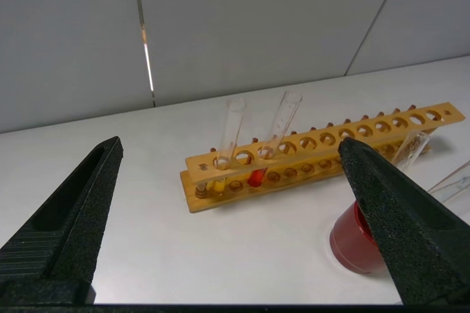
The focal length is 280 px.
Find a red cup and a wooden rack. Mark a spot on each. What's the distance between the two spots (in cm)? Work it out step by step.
Red cup: pixel (354, 247), depth ~ 31.6 cm
Wooden rack: pixel (304, 154), depth ~ 35.2 cm
Gap across the image ~ 11.4 cm
Depth gap = 35.2 - 31.6 = 3.6 cm
Distance = sqrt(gap across the image**2 + depth gap**2) = sqrt(11.4**2 + 3.6**2) = 12.0 cm
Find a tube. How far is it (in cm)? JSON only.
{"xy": [292, 98], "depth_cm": 27.0}
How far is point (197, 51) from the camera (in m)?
0.460
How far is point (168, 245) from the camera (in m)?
0.367
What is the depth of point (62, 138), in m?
0.468
